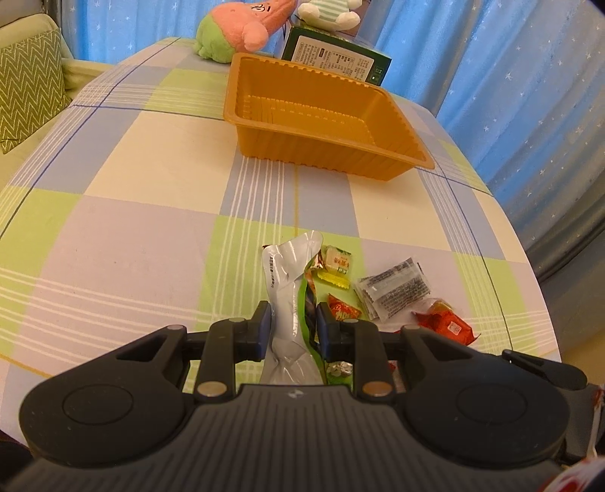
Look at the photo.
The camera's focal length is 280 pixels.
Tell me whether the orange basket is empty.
Yes, the orange basket looks empty.
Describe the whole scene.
A black gripper reaches over a table where several small wrapped packets lie in a loose pile, including silvery and red ones. An empty orange basket sits farther back, with plush toys and a dark green box behind it. Blue curtains hang in the background, and a pale seat with a green zigzag-patterned cushion is at the left.
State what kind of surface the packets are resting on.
They are on a table covered with a pastel checked cloth.
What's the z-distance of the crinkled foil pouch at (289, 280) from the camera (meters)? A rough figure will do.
0.15 meters
